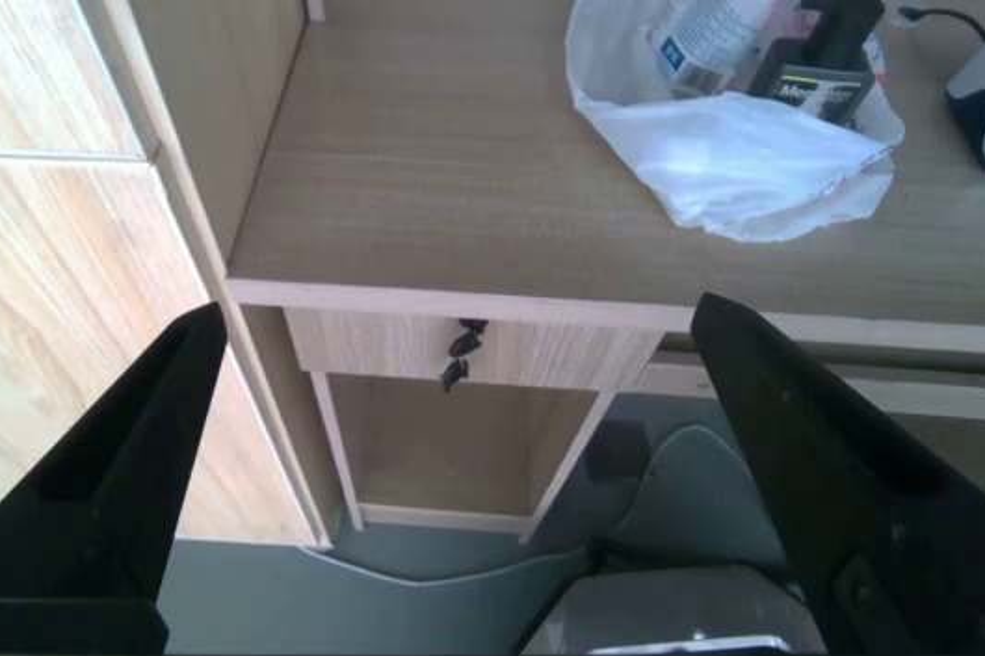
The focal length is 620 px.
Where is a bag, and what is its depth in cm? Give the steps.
Location: (761, 175)
Opposite edges: (567, 72), (886, 191)
Span in the image = √((886 − 567)² + (191 − 72)²) = 340 px
Real span ≈ 24.0 cm
Depth = focal length × real span ÷ span in the image = 620 × 24.0 ÷ 340 = 43.8 cm
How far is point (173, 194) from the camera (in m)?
0.341
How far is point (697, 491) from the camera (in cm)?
105.5
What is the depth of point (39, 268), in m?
0.395
